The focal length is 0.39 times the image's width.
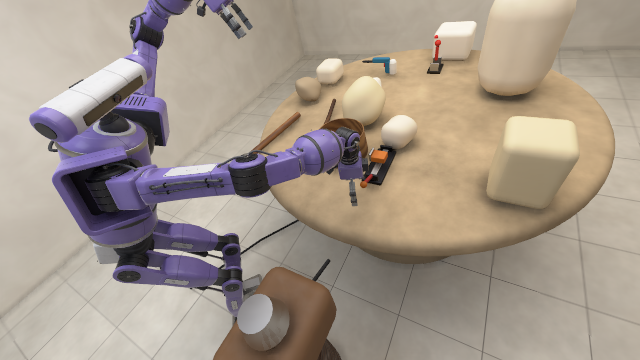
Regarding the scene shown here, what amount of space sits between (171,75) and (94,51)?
2.086 feet

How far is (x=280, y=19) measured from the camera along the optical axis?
3855 mm

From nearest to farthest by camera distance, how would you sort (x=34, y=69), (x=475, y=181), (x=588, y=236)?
(x=475, y=181), (x=588, y=236), (x=34, y=69)

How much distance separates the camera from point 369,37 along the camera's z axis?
12.558 ft

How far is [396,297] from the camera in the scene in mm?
1504

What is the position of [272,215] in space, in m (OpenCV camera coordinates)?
(-0.382, 0.286, 2.129)

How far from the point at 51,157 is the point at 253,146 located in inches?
62.81

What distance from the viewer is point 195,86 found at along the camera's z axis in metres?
2.925

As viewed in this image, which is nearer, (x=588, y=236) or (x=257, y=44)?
(x=588, y=236)

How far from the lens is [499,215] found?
90.1 cm

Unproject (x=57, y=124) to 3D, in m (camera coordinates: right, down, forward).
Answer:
(-0.571, -0.121, 0.576)

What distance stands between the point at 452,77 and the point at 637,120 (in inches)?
67.92

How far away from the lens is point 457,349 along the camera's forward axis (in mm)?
1281

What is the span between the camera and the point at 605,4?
257.3 centimetres

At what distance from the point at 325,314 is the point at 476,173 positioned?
78.1 centimetres

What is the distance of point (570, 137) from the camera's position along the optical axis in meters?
0.743

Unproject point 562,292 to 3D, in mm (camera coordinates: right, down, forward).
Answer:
(1243, 577, 1357)

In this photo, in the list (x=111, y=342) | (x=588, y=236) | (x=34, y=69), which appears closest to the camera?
(x=588, y=236)

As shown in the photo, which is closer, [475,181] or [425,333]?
[475,181]

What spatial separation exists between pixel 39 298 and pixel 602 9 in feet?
18.350

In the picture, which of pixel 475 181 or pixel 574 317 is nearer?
pixel 475 181

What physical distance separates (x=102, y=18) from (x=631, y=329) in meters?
3.835

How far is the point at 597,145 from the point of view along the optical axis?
1.021m
